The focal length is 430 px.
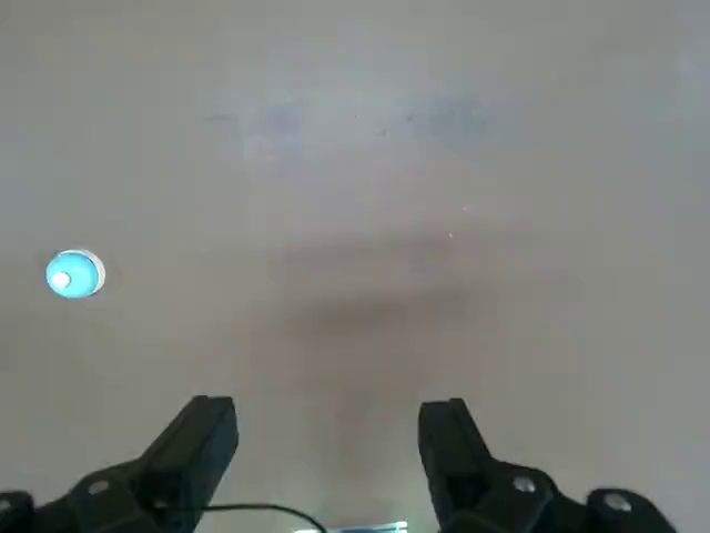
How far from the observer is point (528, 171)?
54.2 cm

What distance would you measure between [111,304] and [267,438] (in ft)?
0.942

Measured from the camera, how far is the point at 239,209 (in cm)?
54.9

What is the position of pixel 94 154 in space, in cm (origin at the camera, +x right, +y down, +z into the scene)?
(-32.9, -14.5, 53.1)

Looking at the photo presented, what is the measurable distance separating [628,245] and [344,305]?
1.268 ft

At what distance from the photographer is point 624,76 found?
517 mm

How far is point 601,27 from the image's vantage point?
0.504 metres

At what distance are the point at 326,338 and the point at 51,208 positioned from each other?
39.3 centimetres

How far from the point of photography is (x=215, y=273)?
0.568 metres

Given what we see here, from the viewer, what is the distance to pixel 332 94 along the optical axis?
1.698 ft

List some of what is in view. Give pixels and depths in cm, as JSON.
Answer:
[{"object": "knob", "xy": [61, 281], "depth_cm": 52.8}]

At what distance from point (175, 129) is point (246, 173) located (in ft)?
0.329

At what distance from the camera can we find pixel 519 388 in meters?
0.612

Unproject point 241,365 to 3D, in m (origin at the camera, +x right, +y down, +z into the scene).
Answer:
(-0.164, 0.132, 0.599)

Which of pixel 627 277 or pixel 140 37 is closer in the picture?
pixel 140 37

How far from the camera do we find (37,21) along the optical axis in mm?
495

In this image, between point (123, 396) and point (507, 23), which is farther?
point (123, 396)
